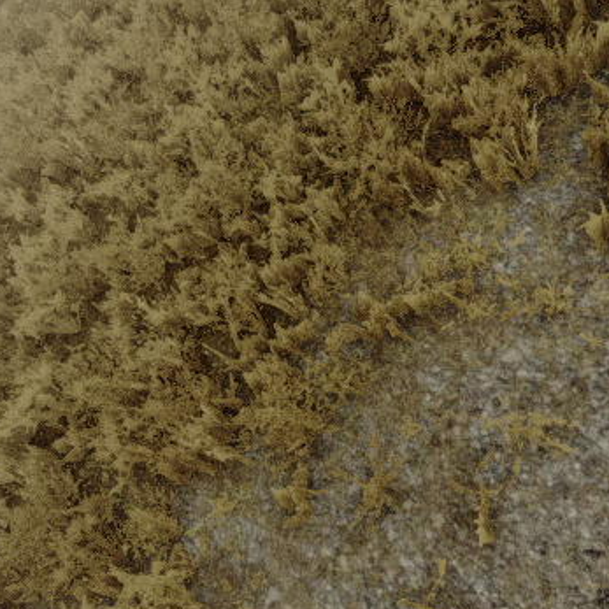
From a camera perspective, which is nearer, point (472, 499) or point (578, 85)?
point (472, 499)

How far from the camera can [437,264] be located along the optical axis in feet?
12.5

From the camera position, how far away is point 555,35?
3883 millimetres

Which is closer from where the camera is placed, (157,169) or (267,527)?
(267,527)

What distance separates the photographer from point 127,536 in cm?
403

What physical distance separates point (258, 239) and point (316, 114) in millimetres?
1151

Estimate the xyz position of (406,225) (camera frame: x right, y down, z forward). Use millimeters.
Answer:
(727, -605, 4185)

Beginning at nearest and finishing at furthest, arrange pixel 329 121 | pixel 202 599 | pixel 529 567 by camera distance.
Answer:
1. pixel 529 567
2. pixel 202 599
3. pixel 329 121

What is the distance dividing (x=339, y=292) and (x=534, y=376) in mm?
1370

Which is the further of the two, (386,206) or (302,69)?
(302,69)

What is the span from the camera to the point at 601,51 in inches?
153

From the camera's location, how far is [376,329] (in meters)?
3.74

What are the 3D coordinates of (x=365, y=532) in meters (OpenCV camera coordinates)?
(0.33, 1.29, 3.51)

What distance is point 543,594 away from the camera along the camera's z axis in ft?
10.4

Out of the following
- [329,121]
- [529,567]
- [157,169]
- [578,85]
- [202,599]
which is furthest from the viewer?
[157,169]

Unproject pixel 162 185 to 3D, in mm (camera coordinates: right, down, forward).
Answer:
(-1311, -1107, 4930)

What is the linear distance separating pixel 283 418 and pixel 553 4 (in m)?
3.53

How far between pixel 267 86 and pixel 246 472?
3371mm

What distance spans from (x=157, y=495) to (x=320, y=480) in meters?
1.12

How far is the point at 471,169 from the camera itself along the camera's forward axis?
163 inches

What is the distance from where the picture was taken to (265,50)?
16.4 feet

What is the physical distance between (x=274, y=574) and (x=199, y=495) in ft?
2.39

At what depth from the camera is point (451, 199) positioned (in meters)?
3.90
